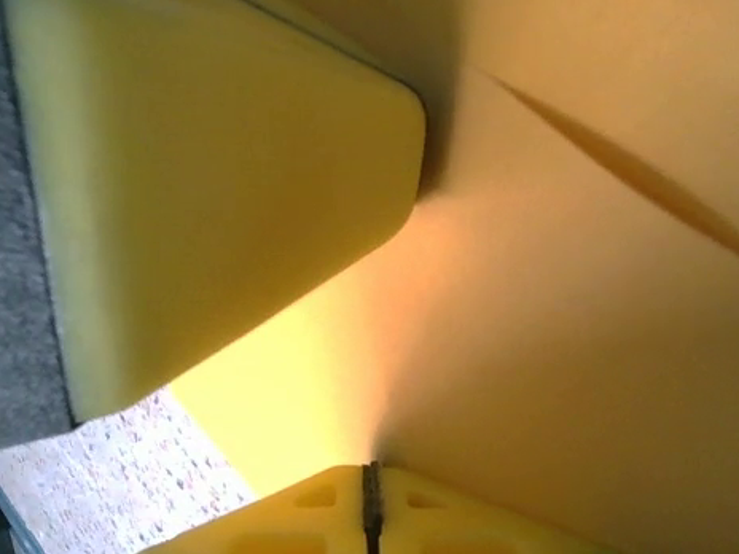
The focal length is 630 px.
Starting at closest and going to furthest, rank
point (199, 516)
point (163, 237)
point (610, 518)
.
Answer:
point (163, 237) → point (610, 518) → point (199, 516)

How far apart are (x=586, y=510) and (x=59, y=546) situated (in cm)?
26.4

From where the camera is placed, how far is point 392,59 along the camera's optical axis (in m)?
0.07

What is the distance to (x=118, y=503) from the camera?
0.613ft

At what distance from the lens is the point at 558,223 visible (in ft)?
0.20

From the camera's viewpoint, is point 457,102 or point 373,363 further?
point 373,363

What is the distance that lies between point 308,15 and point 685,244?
4.8cm

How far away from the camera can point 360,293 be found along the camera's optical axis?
0.277 feet

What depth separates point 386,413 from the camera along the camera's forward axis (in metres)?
0.09

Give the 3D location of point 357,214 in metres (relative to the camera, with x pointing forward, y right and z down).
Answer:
(0.062, -0.001, -0.006)

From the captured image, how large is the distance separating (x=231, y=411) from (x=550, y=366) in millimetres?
72

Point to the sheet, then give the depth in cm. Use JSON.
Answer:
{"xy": [618, 277], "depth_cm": 5.9}

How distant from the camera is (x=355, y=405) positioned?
0.304ft

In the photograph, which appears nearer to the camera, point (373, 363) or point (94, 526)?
point (373, 363)

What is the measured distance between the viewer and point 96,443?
184 millimetres

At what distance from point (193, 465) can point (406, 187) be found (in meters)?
0.10

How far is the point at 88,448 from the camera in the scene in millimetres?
191

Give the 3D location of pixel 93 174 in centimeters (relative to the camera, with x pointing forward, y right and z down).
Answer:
(4.0, -1.8, -0.7)
